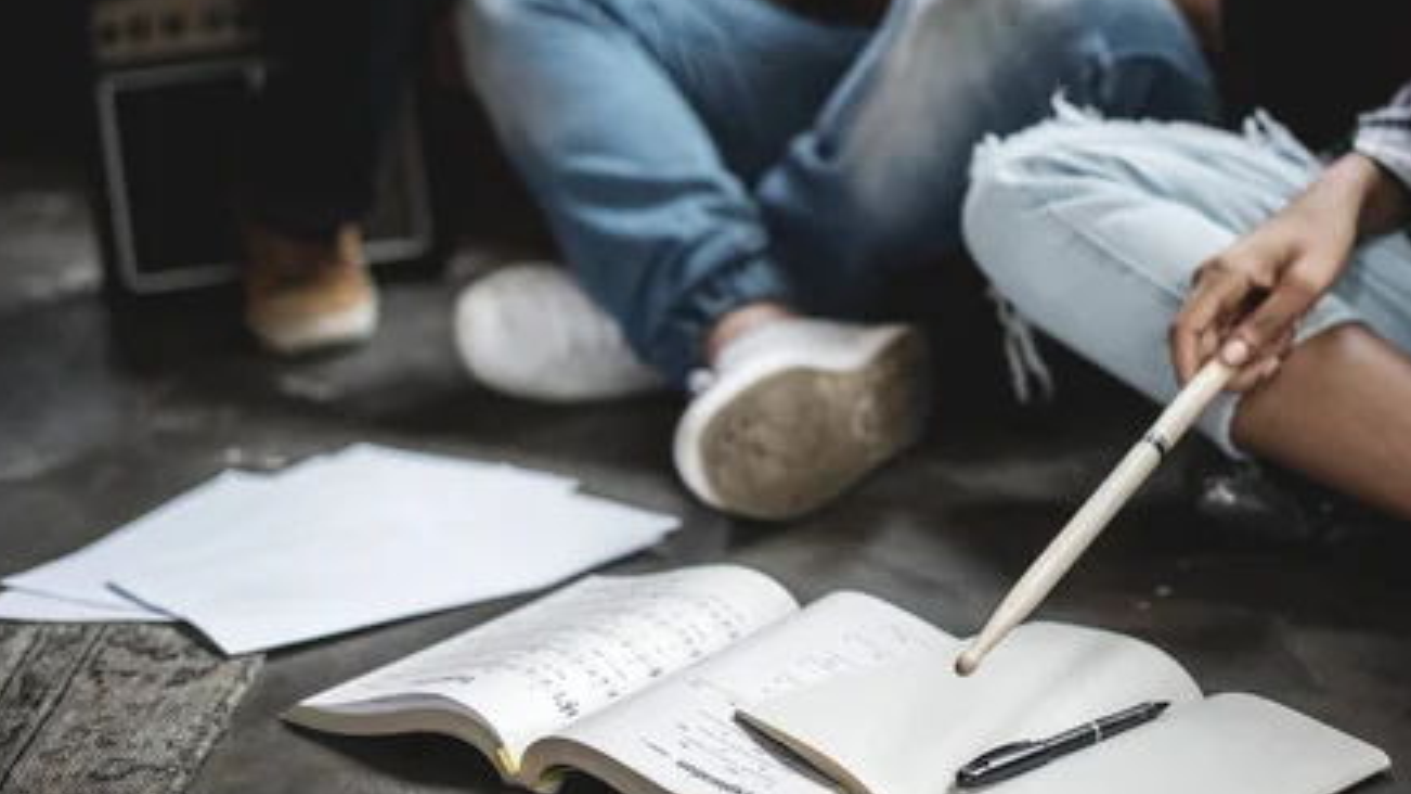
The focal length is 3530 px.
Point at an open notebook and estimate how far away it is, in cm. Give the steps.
Location: (648, 698)
Edges: (290, 711), (947, 658)
Size in pixels = √((947 - 290)² + (711 - 658)²) = 659 px
Physical size ≈ 34.0 cm
Distance = focal length · physical size / size in pixels = 3530 · 34.0 / 659 = 182.1 cm
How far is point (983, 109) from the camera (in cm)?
223.1
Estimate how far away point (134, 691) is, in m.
1.914
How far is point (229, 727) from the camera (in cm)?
187.7
